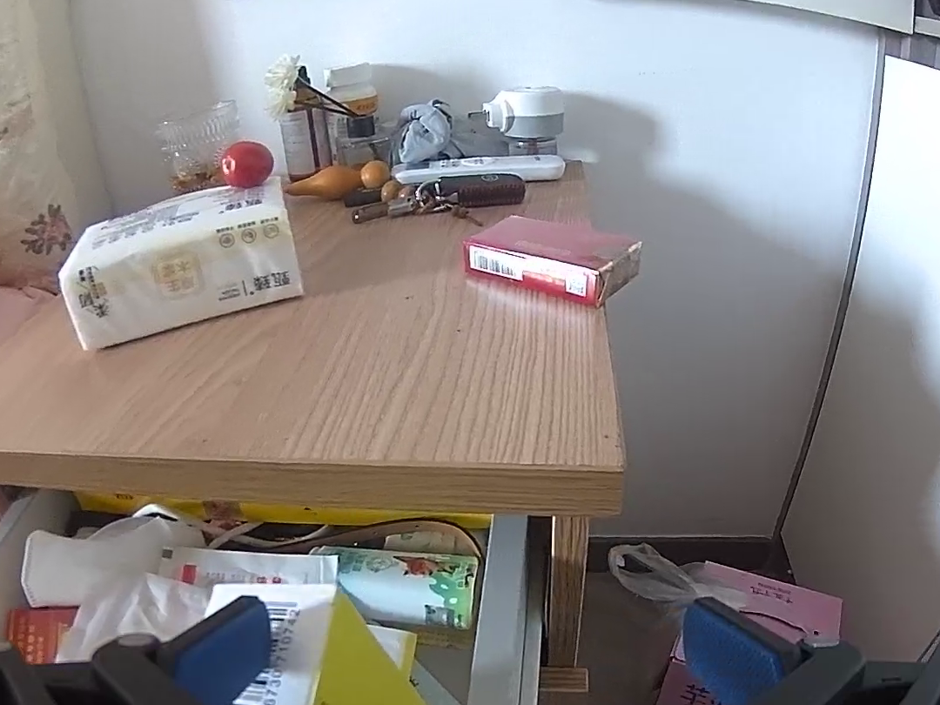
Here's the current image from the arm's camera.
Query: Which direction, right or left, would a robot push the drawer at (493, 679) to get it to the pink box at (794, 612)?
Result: right
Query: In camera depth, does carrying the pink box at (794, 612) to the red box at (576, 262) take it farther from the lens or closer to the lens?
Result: closer
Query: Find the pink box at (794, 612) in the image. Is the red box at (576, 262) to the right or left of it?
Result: left
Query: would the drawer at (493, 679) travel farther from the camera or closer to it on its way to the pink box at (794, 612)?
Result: farther
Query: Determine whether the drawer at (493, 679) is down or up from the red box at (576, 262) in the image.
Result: down
